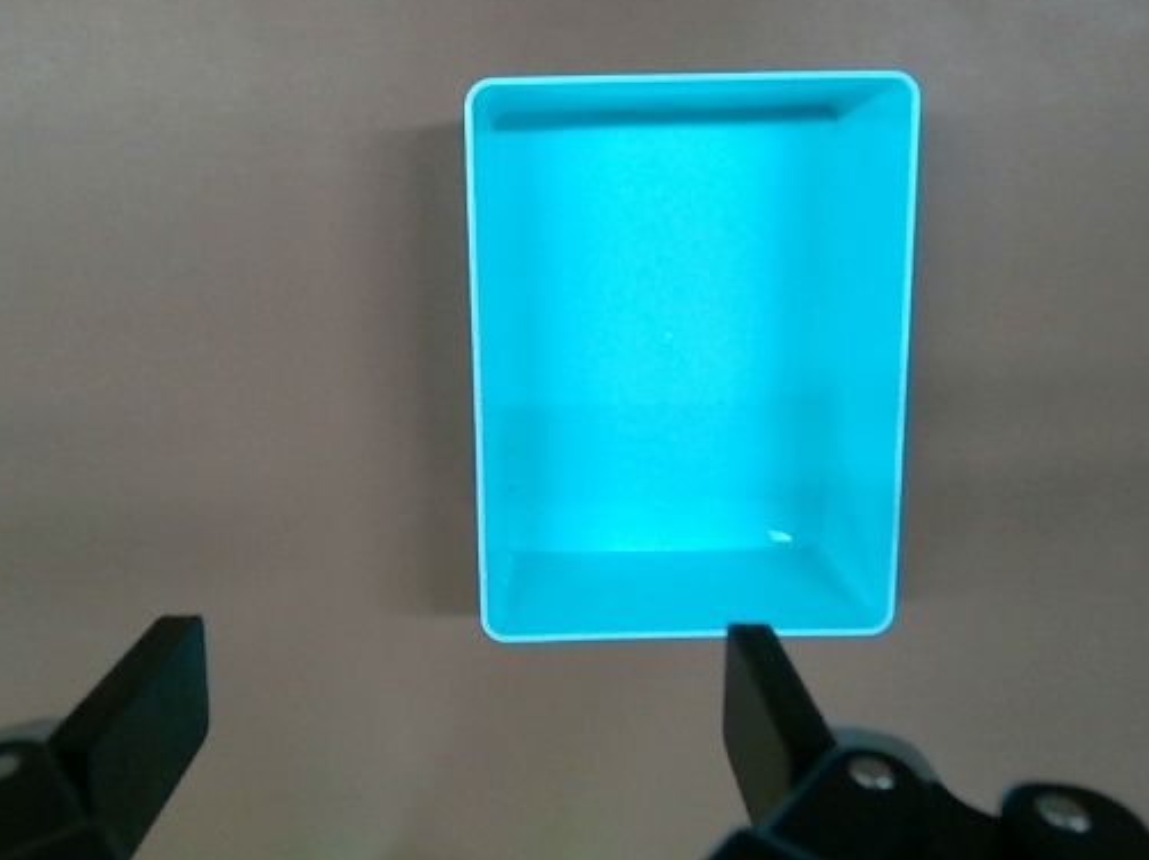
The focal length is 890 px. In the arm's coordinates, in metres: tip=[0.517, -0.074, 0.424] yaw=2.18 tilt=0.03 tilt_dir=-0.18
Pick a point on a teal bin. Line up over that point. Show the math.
Teal bin: at (692, 239)
Where the gripper would land: (522, 322)
Offset right in the picture ≈ 0.109 m
Offset up in the picture ≈ 0.053 m
Picture right, in the arm's axes = (cos(yaw), sin(yaw)) = (cos(2.18), sin(2.18)) = (-0.572, 0.820)
Picture up, in the arm's axes = (-sin(yaw), cos(yaw)) = (-0.820, -0.572)
Move = offset right × picture right + offset up × picture up = 0.109 × (-0.572, 0.820) + 0.053 × (-0.820, -0.572) = (-0.106, 0.059) m
Target = tip + move = (0.517, -0.074) + (-0.106, 0.059) = (0.411, -0.015) m
Length of the move = √((-0.106)² + 0.059²) = 0.121 m
Lined up before the move (within 0.02 m)? 0.121 ≥ 0.02, so no
